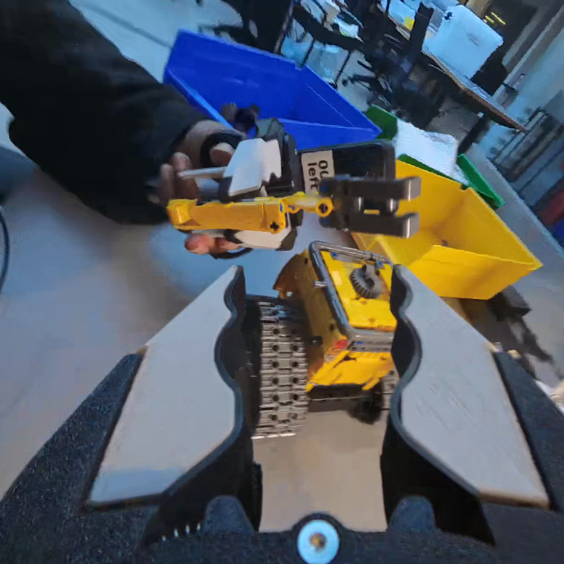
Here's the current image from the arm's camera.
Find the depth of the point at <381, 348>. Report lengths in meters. 0.263
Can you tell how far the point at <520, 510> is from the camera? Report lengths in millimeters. 53
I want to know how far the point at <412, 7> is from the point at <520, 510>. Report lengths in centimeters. 565.9
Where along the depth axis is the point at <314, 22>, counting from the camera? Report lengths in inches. 78.8
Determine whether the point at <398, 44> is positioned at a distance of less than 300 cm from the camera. No.
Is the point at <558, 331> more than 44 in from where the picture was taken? Yes.
